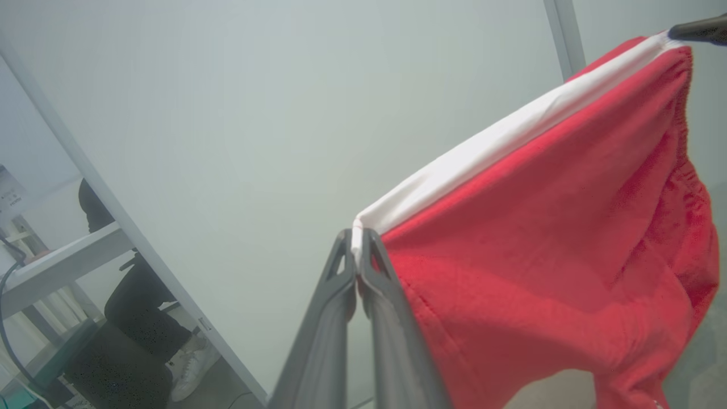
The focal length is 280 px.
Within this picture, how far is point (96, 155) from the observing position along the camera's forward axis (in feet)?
1.36

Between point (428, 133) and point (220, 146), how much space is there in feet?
1.23

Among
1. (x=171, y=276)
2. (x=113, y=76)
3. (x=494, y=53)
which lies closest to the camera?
(x=113, y=76)

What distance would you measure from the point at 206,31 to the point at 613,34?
0.83 meters

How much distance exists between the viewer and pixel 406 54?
510mm

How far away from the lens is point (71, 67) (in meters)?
0.39

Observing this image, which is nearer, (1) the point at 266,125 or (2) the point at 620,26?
(1) the point at 266,125

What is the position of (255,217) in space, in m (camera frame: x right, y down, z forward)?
(-0.187, 0.034, 0.492)

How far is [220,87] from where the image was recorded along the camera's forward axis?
1.456 feet

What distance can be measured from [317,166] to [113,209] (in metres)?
0.33

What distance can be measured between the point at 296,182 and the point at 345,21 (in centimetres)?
28.8

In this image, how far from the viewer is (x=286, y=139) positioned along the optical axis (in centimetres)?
48.2

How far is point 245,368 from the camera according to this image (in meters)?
0.55

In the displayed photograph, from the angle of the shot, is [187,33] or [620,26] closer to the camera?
[187,33]

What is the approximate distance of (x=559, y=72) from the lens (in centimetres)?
59.6

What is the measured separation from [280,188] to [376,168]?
0.584 ft

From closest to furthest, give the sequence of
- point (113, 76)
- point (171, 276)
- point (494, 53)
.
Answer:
point (113, 76)
point (171, 276)
point (494, 53)

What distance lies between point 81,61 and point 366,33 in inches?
17.34

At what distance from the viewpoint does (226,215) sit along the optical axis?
0.48m

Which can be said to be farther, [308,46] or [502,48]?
[502,48]

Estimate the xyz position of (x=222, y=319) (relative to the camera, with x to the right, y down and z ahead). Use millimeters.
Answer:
(-257, 222, 513)

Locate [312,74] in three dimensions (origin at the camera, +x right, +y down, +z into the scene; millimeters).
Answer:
(-84, -210, 475)

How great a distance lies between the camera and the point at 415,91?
1.727 ft
